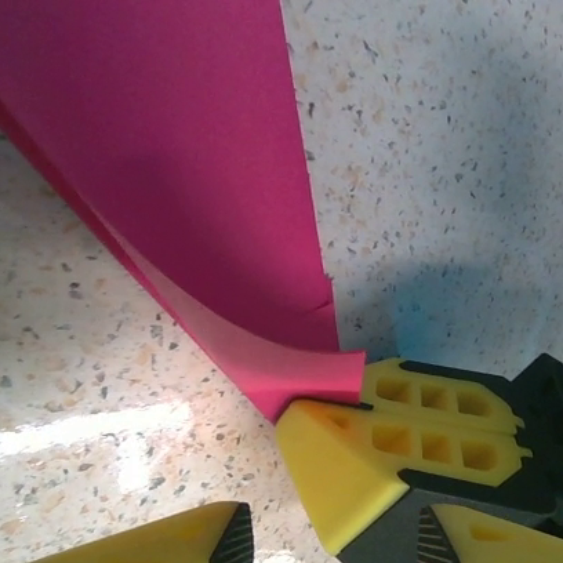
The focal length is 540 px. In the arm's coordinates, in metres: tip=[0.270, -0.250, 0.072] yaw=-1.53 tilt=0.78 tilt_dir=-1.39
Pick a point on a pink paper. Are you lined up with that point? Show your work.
Pink paper: at (152, 109)
Where the gripper would land if lowered vertically: (163, 401)
Offset right in the picture ≈ 0.005 m (measured parallel to the ground, though from here the point appears left of the landing spot)
Offset up in the picture ≈ 0.068 m
Picture right, in the arm's axes = (cos(yaw), sin(yaw)) = (cos(-1.53), sin(-1.53)) = (0.041, -0.999)
Picture up, in the arm's axes = (-sin(yaw), cos(yaw)) = (0.999, 0.041)
Move = offset right * picture right + offset up * picture up = 0.005 * (0.041, -0.999) + 0.068 * (0.999, 0.041) = (0.068, -0.002) m
New position = tip + move = (0.270, -0.250) + (0.068, -0.002) = (0.338, -0.252) m
Distance to move = sqrt(0.068^2 + (-0.002)^2) = 0.068 m
Lined up (within 0.02 m)? 0.068 >= 0.02, so no
